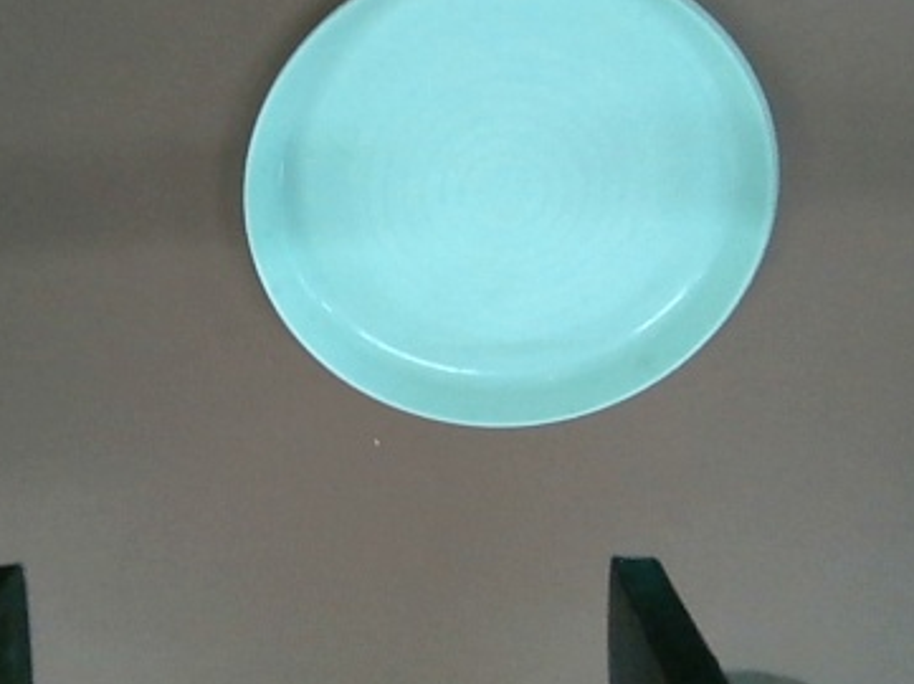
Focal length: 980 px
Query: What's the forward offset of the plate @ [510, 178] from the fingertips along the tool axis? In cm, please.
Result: 19.2 cm forward.
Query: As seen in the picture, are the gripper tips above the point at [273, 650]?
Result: Yes.
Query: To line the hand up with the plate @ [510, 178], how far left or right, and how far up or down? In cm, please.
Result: Approximately 5.5 cm to the right and 5.6 cm up.
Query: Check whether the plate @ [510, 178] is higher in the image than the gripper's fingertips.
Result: Yes.
